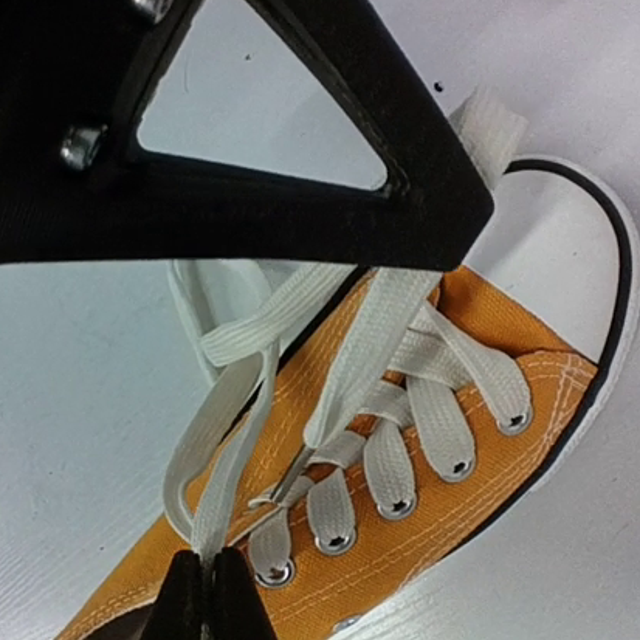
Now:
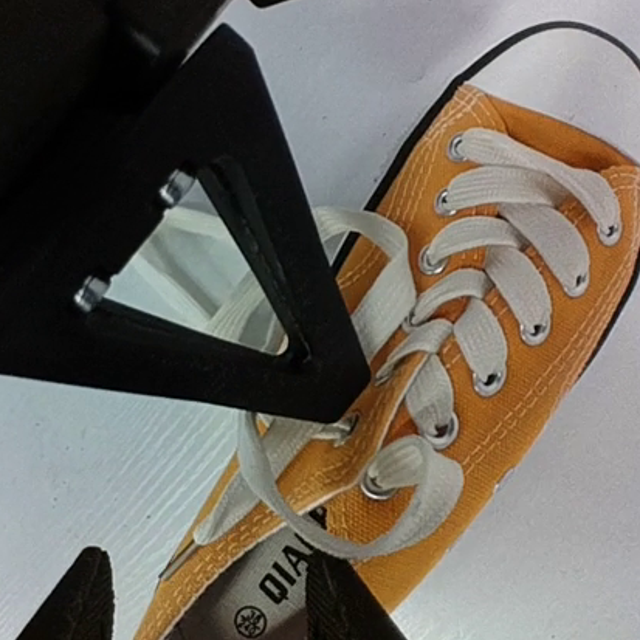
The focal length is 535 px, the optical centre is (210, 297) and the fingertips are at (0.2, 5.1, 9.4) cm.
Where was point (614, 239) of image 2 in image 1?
[518, 429]
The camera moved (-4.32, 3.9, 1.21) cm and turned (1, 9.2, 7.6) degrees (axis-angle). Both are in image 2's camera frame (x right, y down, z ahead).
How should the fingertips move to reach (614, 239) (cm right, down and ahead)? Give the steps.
Same point in image 1: (518, 429)
Lens distortion: too large to triangulate
Depth by eye ≈ 10.7 cm
Right of the camera ≈ 10.1 cm
Down from the camera ≈ -1.4 cm
From the fingertips = (right, down, depth) − fingertips = (10.1, -1.4, 10.7) − (0.2, 5.1, 9.4) = (9.9, -6.5, 1.3) cm
If I closed now, would that point be between the fingertips? no
